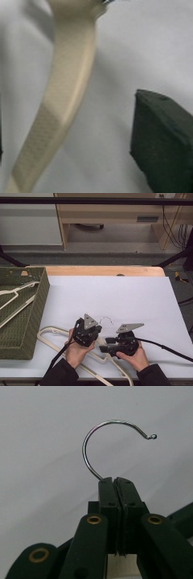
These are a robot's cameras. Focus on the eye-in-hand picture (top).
The z-distance from the camera to pixel (173, 113) is 3.4 in.
The picture puts pixel (109, 98) at a depth of 5.5 in.
Pixel (170, 4) lies at a distance from pixel (87, 103) of about 2.8 in.
The distance from the camera to pixel (44, 65) is 6.4 in.
Relative to the camera, pixel (170, 4) sits at a depth of 6.4 in.
Along the camera's viewing axis, pixel (87, 103) is 5.6 in out.
The estimated depth of pixel (158, 38) from the camera is 6.0 in.
